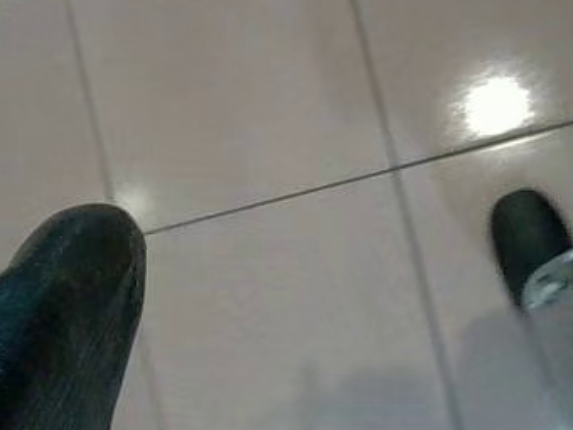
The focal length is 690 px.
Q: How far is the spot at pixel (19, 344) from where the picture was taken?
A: The spot at pixel (19, 344) sits 6.6 cm from the camera.
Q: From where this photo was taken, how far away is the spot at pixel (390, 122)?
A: From the lens, the spot at pixel (390, 122) is about 65.1 cm away.
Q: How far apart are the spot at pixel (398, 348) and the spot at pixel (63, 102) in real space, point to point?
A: The straight-line distance between the spot at pixel (398, 348) and the spot at pixel (63, 102) is 44.8 cm.
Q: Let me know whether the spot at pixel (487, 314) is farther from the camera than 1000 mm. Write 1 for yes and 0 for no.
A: 0
